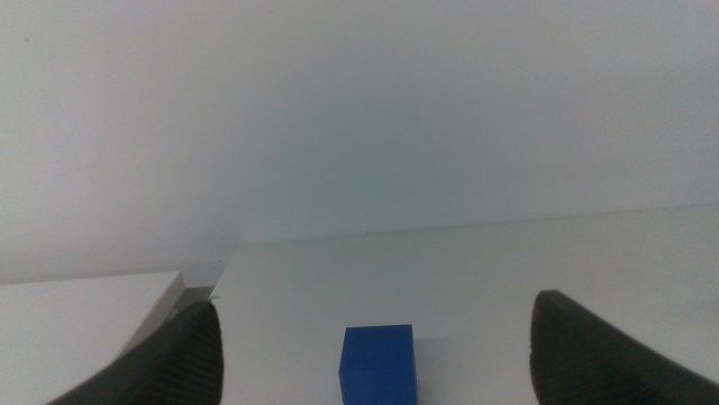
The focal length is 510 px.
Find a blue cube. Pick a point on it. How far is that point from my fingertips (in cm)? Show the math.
Where the fingertips would meet: at (376, 335), depth ≈ 11.9 cm
Blue cube: at (378, 376), depth ≈ 33.7 cm
Forward = object depth − fingertip depth = 33.7 − 11.9 = 21.8 cm
Right of the fingertips ≈ 0.9 cm
Down from the fingertips ≈ 8.3 cm
Distance = √(forward² + right² + down²) = √(21.8² + 0.9² + 8.3²) = 23.3 cm
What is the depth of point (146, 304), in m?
0.546
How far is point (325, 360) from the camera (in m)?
0.430
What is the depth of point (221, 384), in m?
0.120
